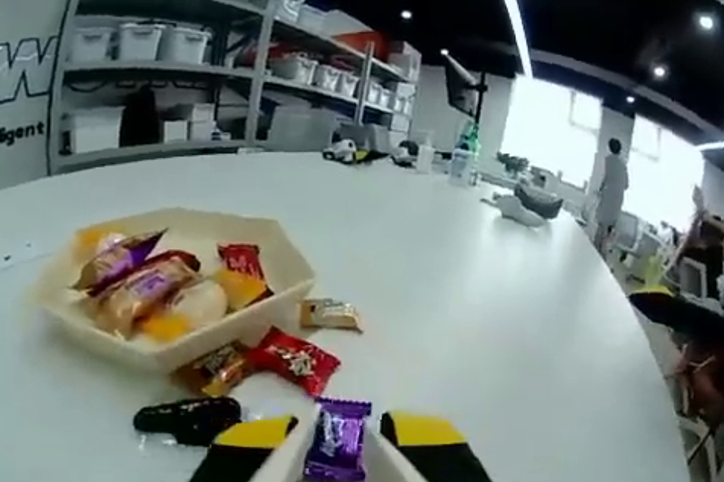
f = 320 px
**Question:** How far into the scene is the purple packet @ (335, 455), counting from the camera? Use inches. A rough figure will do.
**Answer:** 5 inches.

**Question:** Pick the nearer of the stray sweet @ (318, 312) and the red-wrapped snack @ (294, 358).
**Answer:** Pretty sure it's the red-wrapped snack.

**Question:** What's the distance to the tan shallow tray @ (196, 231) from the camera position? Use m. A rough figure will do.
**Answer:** Roughly 0.28 metres.

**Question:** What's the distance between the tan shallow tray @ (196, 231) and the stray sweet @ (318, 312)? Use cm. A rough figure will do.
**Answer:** Roughly 16 centimetres in a straight line.

